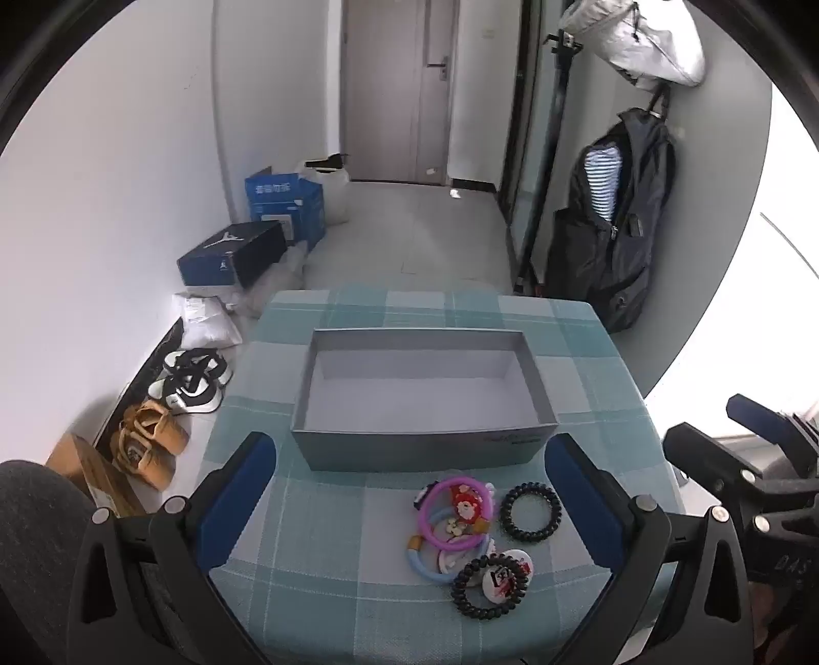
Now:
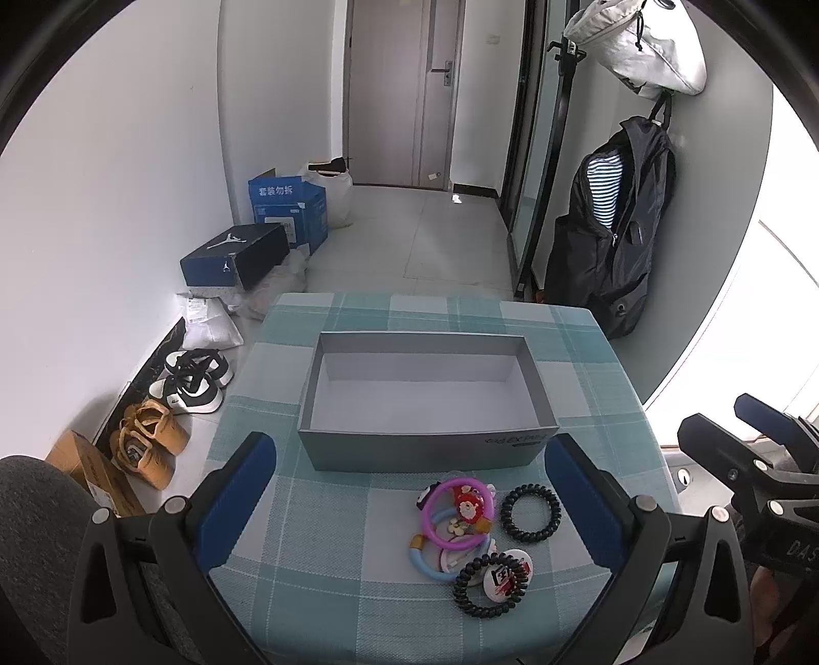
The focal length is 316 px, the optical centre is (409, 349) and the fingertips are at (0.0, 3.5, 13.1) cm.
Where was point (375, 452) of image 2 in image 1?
[371, 453]
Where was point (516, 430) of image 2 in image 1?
[515, 428]
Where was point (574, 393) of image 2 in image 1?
[574, 389]
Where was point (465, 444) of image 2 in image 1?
[463, 443]
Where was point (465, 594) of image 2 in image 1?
[463, 595]
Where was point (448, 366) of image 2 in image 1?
[444, 362]
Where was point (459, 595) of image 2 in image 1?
[457, 596]
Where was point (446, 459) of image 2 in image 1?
[444, 458]
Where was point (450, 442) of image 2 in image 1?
[448, 441]
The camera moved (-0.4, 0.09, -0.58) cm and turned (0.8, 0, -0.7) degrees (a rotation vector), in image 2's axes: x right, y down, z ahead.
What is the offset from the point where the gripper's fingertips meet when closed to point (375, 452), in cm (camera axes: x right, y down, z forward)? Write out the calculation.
In image 1: (371, 453)
Lens distortion: small
Corrected for the turn = (371, 453) rotated by (-0.8, 0, 0.7) degrees = (370, 457)
Shift in x = 370 - 375 = -5 px, too small to triangulate
Depth by eye ≈ 20.9 cm
Right of the camera ≈ -2.3 cm
Down from the camera ≈ 7.1 cm
From the fingertips = (right, down, depth) - fingertips = (-2.3, 7.1, 20.9) - (0.0, 3.5, 13.1) = (-2.3, 3.6, 7.8) cm
Would the fingertips close on that exact spot? no
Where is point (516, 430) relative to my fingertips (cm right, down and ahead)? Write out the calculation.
In image 1: (515, 428)
Lens distortion: small
Corrected for the turn = (515, 428) rotated by (-0.8, 0, 0.7) degrees = (514, 434)
Shift in y = 434 - 430 = 4 px, too small to triangulate
Depth by eye ≈ 19.9 cm
Right of the camera ≈ 7.2 cm
Down from the camera ≈ 5.5 cm
From the fingertips = (right, down, depth) - fingertips = (7.2, 5.5, 19.9) - (0.0, 3.5, 13.1) = (7.2, 2.0, 6.8) cm
Would the fingertips close on that exact spot? no
